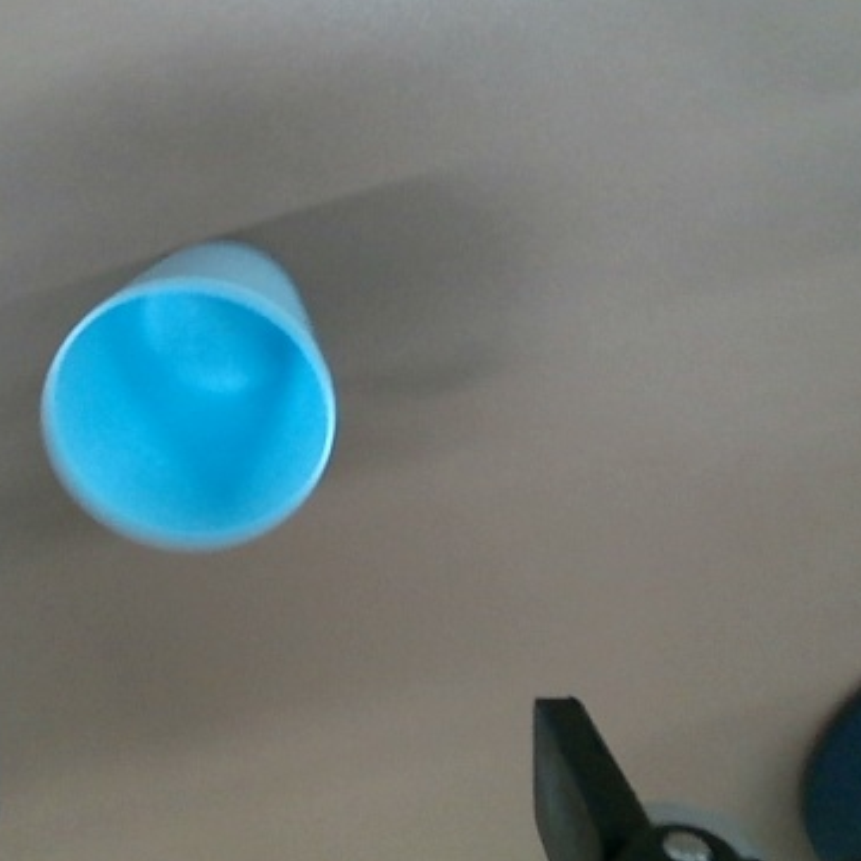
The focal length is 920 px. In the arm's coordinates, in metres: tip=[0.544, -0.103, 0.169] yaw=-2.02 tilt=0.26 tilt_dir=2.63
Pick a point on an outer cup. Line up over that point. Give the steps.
Outer cup: at (186, 398)
Where the gripper would land: (298, 368)
Offset right in the picture ≈ -0.040 m
Offset up in the picture ≈ -0.011 m
Picture right, in the arm's axes = (cos(yaw), sin(yaw)) = (cos(-2.02), sin(-2.02)) = (-0.434, -0.901)
Picture up, in the arm's axes = (-sin(yaw), cos(yaw)) = (0.901, -0.434)
Move = offset right * picture right + offset up * picture up = -0.040 * (-0.434, -0.901) + (-0.011) * (0.901, -0.434) = (0.007, 0.041) m
Target = tip + move = (0.544, -0.103) + (0.007, 0.041) = (0.551, -0.062) m
Distance to move = sqrt(0.007^2 + 0.041^2) = 0.042 m
Already lined up (within 0.02 m)? 0.042 >= 0.02, so no
